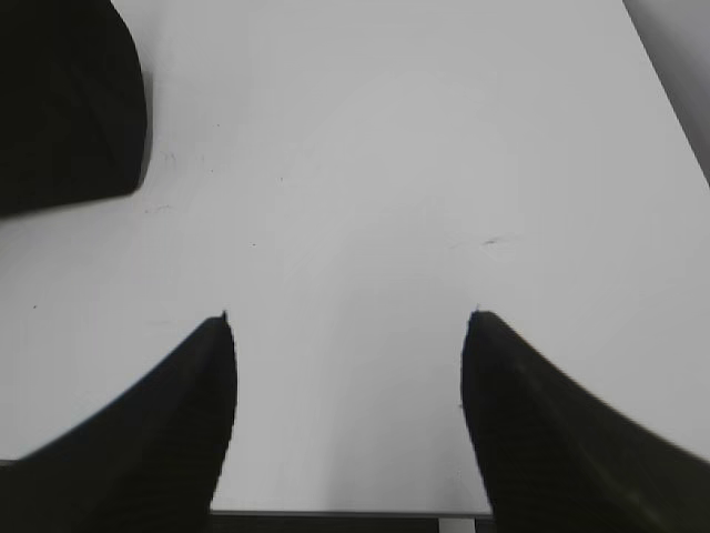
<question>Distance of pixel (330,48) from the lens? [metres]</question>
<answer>0.549</answer>
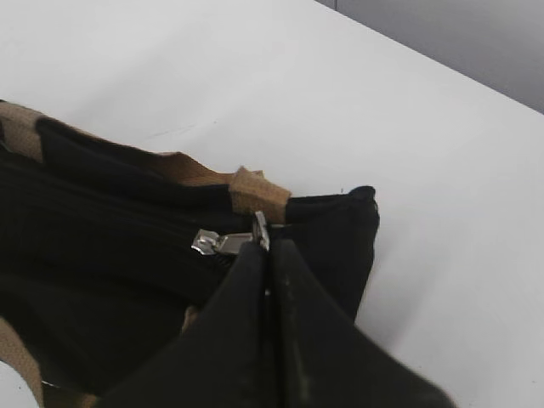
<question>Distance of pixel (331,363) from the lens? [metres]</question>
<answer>0.065</answer>
